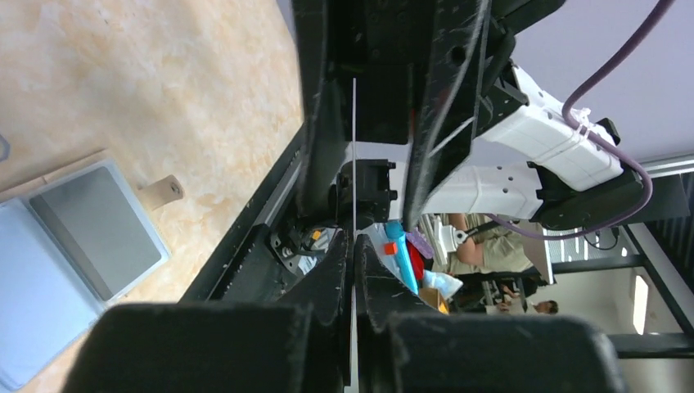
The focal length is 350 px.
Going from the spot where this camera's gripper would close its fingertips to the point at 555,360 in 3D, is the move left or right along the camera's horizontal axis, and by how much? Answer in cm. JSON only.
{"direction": "right", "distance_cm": 1.7}

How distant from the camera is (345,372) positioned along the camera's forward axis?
63 millimetres

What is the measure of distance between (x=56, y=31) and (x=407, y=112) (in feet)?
0.886

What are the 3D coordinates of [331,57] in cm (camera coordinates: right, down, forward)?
(-1.1, -7.0, 17.7)

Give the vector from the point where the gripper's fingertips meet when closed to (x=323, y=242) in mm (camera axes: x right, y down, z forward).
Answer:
(-48, 57, 435)

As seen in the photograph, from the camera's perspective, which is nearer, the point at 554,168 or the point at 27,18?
the point at 27,18

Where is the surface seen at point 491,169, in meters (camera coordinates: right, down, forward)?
(0.182, -0.036, 0.463)

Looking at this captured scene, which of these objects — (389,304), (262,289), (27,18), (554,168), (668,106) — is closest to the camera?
(389,304)

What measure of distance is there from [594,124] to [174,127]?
441 millimetres

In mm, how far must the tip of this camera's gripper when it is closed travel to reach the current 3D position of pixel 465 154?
92

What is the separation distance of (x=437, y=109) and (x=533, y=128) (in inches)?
8.69

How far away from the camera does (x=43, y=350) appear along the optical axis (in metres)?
0.213

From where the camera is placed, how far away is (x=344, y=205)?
0.464 metres

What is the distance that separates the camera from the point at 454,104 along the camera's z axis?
0.185 meters

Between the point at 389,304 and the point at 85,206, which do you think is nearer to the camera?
the point at 389,304

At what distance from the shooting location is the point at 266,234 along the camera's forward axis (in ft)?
1.495

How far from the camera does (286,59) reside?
0.598 metres

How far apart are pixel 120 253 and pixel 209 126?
0.588 ft

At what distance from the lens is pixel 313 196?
17.2cm

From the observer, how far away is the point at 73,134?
259 mm

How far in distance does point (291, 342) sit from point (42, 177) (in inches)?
11.33

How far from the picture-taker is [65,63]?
26.3cm

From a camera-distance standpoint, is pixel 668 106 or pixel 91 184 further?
pixel 668 106

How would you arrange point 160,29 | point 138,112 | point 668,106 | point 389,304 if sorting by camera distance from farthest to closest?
point 668,106, point 160,29, point 138,112, point 389,304

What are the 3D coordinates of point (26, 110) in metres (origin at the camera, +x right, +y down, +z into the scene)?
(-0.219, -0.057, 0.235)

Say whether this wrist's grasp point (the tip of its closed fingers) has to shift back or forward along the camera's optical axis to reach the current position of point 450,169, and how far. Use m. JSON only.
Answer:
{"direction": "forward", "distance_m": 0.046}

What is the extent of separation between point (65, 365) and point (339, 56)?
10.34 inches
